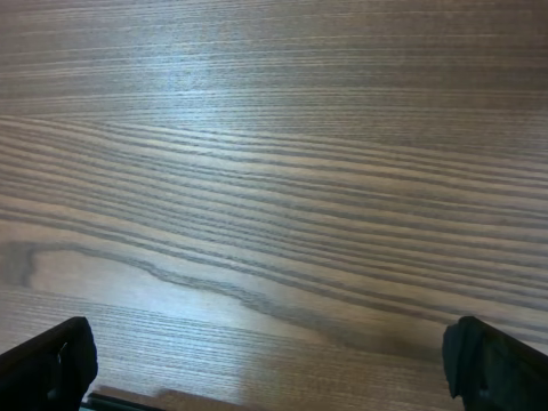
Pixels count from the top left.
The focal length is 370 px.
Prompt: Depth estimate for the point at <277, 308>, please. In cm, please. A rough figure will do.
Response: Around 29cm.

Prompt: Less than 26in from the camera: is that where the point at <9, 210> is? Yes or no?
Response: yes

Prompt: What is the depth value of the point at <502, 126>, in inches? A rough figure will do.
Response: Roughly 9in.

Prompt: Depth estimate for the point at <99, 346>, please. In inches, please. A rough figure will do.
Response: Looks like 13in.

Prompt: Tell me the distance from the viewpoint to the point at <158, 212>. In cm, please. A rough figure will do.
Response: Roughly 30cm.

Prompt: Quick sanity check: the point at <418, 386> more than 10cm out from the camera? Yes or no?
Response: yes

